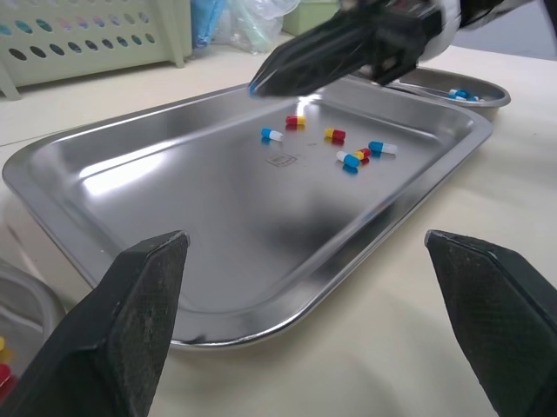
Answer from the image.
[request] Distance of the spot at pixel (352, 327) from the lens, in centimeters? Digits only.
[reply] 13.7
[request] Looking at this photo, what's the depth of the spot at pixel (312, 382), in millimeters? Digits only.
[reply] 118
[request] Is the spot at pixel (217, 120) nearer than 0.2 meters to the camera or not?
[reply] no
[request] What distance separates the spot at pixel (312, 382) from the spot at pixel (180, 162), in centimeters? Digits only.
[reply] 18.0
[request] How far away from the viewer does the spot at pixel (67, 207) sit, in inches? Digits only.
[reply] 7.4
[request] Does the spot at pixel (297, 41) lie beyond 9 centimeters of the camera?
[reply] yes
